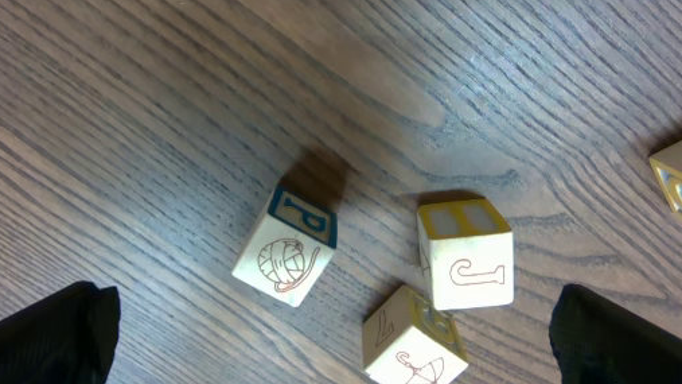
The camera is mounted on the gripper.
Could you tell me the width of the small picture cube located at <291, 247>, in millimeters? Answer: 30 mm
